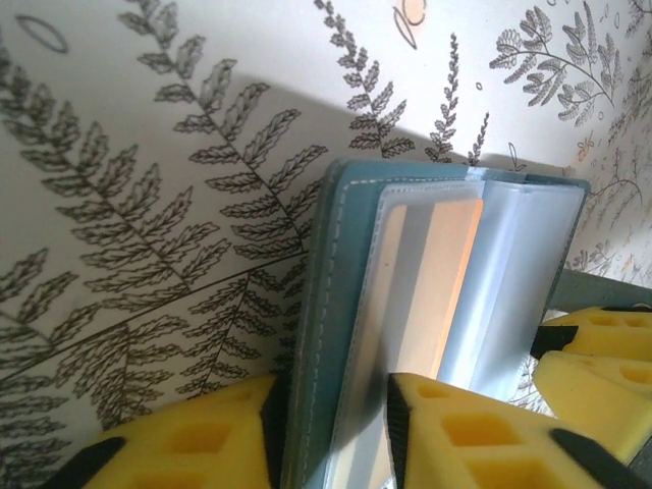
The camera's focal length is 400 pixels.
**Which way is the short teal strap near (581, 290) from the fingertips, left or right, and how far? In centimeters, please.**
11.9 centimeters to the right

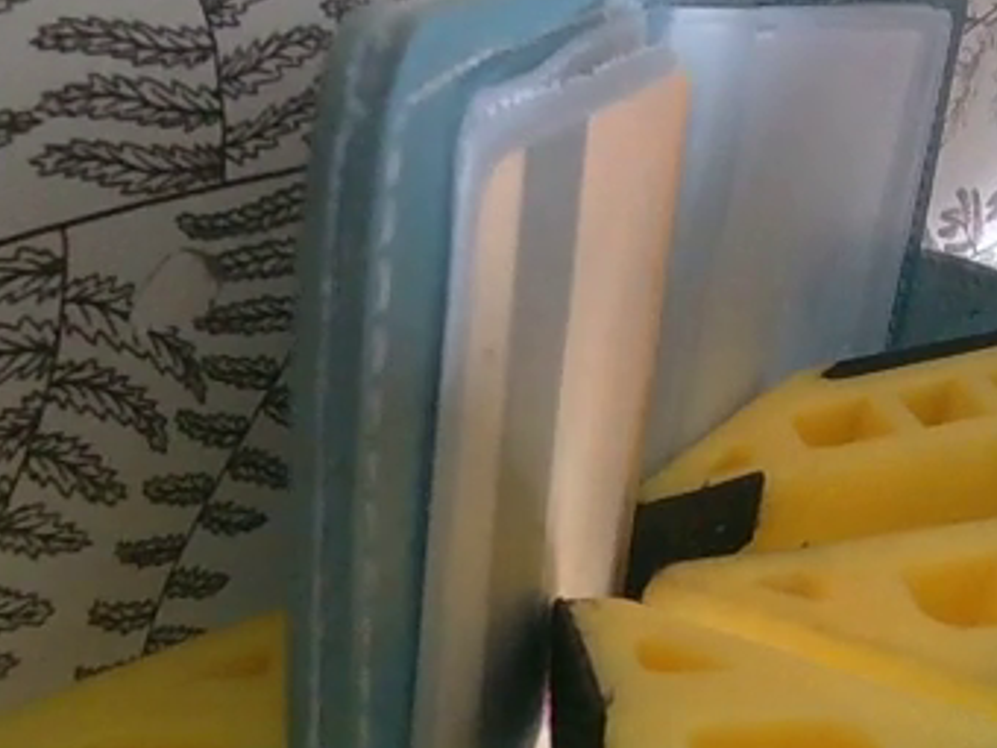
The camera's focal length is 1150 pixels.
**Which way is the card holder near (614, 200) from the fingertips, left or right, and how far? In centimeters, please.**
1.2 centimeters to the right

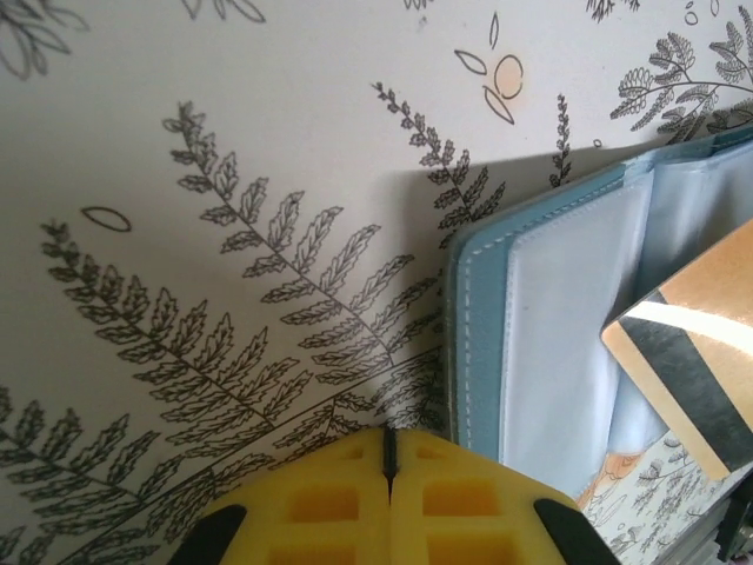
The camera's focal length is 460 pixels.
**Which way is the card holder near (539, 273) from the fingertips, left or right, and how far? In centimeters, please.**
2.9 centimeters to the right

